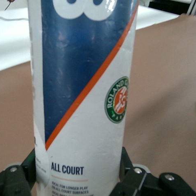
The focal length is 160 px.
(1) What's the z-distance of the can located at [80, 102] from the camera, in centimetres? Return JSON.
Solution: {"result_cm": 9.8}
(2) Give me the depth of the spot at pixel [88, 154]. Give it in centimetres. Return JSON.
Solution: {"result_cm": 10.7}
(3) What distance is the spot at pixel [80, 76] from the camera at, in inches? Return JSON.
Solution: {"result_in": 3.7}
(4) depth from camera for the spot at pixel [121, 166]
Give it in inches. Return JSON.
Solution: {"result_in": 5.1}
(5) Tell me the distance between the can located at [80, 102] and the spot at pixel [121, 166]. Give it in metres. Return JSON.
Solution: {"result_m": 0.068}
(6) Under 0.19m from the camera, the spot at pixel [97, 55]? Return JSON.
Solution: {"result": true}
